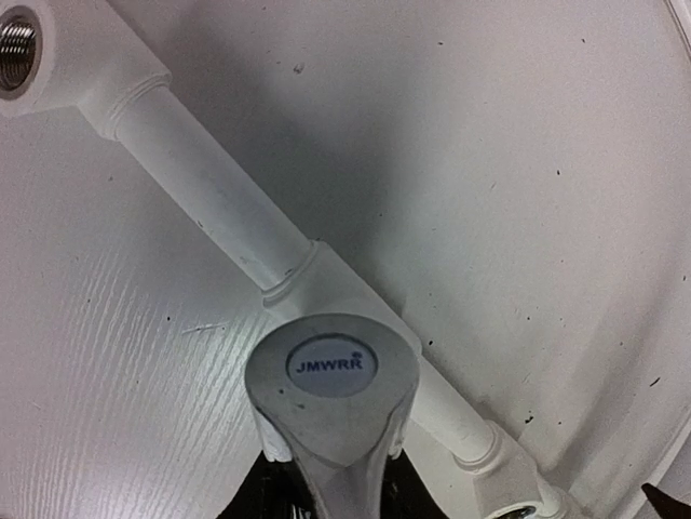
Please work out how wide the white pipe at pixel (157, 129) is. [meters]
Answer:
It measures about 0.024 m.
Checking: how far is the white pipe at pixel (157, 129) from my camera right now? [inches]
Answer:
Depth: 4.2 in.
